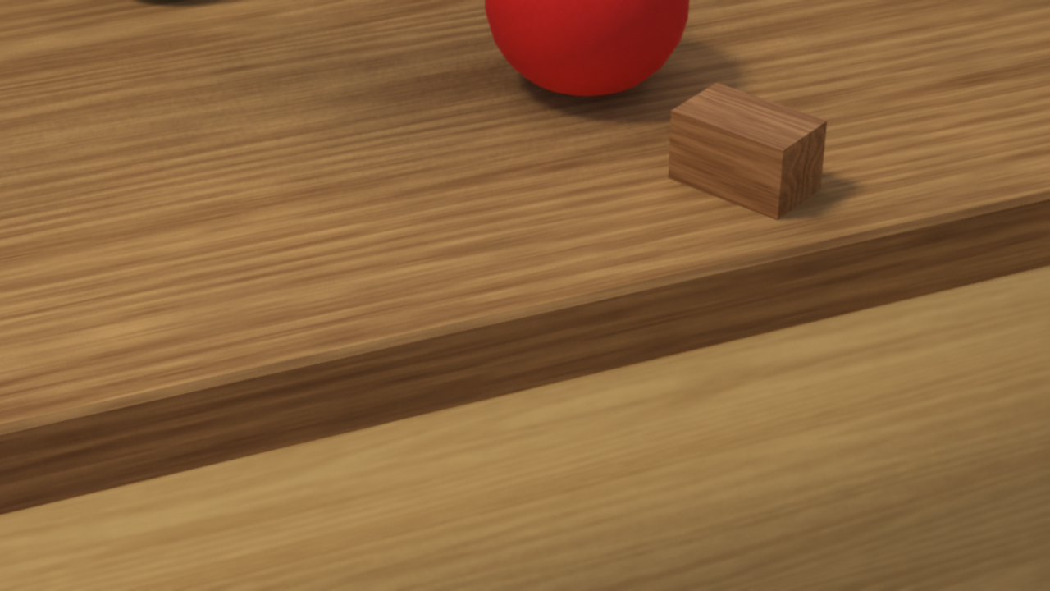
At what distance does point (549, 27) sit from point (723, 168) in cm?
7.9

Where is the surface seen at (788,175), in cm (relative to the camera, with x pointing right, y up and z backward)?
(8.2, 3.7, -59.2)

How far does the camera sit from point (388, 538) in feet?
5.37

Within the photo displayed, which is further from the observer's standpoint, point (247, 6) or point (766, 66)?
point (247, 6)

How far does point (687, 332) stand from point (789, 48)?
0.16 m

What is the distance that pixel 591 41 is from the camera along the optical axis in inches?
24.82

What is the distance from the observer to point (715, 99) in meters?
0.61

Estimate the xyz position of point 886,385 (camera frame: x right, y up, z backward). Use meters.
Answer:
(0.347, -0.086, -1.824)

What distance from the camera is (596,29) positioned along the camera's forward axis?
0.63 m

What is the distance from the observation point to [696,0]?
0.74m

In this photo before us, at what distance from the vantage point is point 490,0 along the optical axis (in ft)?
2.12

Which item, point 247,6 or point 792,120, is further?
point 247,6

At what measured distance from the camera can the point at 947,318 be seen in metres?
1.92

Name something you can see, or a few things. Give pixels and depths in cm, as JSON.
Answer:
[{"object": "block", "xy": [746, 150], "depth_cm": 59.3}]

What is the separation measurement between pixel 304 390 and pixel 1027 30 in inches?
13.01

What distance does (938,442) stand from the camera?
1748 millimetres

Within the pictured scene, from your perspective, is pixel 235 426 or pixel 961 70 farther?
pixel 961 70

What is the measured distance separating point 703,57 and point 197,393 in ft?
0.84
